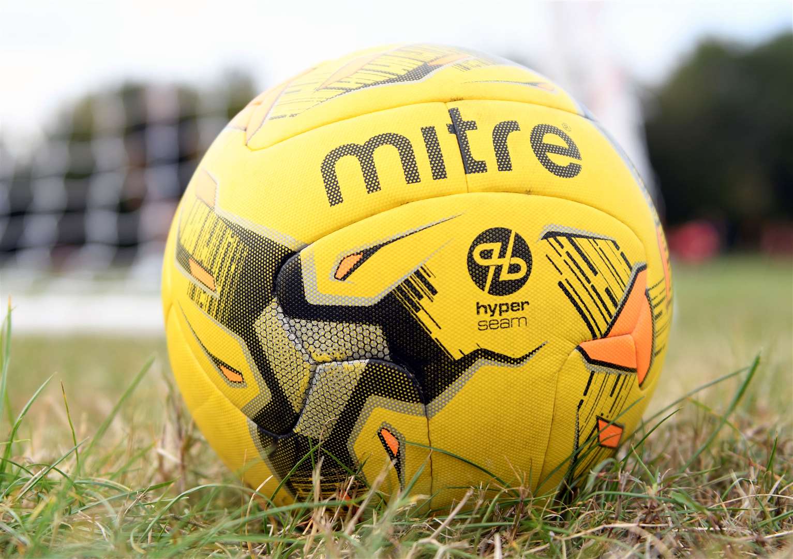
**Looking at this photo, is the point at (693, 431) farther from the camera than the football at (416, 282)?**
yes

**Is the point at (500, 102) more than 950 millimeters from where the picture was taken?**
no

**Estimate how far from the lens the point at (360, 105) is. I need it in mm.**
484

